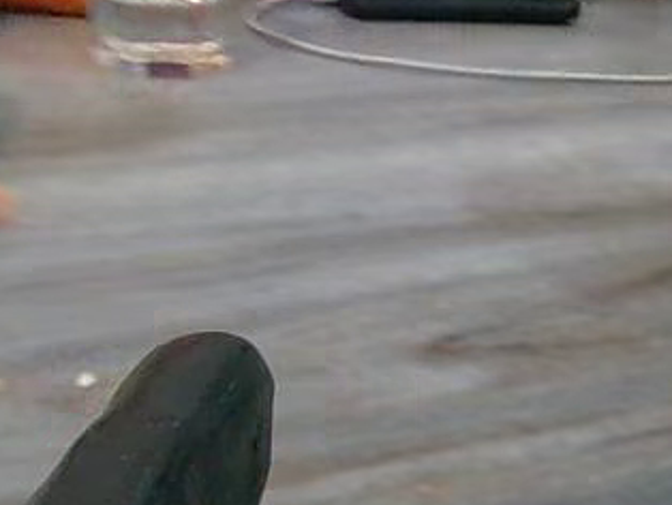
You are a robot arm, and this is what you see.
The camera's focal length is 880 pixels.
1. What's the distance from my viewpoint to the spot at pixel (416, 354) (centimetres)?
21 cm.
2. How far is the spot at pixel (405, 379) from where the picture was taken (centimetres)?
20 cm.
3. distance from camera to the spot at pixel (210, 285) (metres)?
0.23 m.
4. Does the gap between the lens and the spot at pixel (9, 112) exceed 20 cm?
Yes.
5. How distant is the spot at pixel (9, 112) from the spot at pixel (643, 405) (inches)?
10 in.
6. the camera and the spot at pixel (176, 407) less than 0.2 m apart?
Yes.
